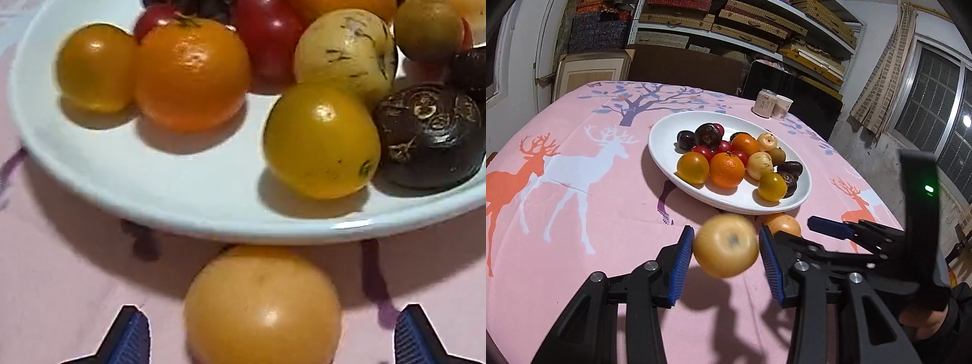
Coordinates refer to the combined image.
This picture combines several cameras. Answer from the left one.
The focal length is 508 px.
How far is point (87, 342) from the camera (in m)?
0.147
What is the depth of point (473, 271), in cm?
15.7
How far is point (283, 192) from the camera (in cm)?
17.4
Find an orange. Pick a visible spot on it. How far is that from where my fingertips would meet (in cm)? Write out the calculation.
Where the fingertips would meet: at (279, 327), depth ≈ 12.9 cm
Orange: at (262, 319), depth ≈ 12.3 cm
Forward = object depth − fingertip depth = 12.3 − 12.9 = -0.6 cm
Right of the fingertips ≈ -0.4 cm
Down from the fingertips ≈ -0.4 cm
Straight-line distance = √(forward² + right² + down²) = √((-0.6)² + (-0.4)² + (-0.4)²) = 0.8 cm
